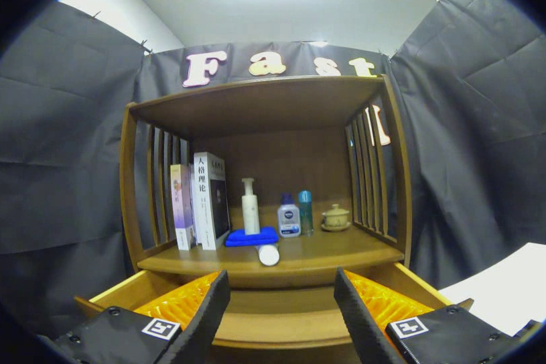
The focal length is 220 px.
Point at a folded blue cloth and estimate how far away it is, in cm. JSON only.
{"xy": [251, 237], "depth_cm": 54.2}
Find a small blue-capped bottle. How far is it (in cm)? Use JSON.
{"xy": [288, 219], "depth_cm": 59.3}
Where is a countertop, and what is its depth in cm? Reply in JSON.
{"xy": [313, 253], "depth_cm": 43.9}
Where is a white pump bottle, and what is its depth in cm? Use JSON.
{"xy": [250, 206], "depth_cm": 59.6}
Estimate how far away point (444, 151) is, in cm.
90.5
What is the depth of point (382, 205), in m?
0.460
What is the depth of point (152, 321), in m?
0.063
